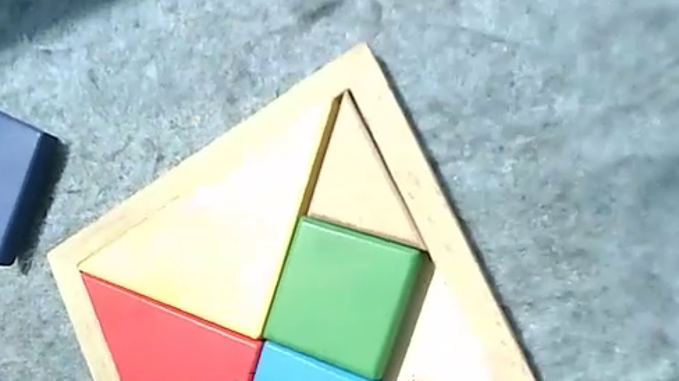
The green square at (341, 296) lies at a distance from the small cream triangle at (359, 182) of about 3.1 cm.
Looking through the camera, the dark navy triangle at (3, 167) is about 21.6 cm away.
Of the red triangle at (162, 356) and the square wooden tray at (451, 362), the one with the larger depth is the red triangle.
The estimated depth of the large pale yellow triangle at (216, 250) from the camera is 18.5 cm.
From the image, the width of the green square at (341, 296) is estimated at 3.6 cm.
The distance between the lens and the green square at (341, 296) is 17.0 cm.
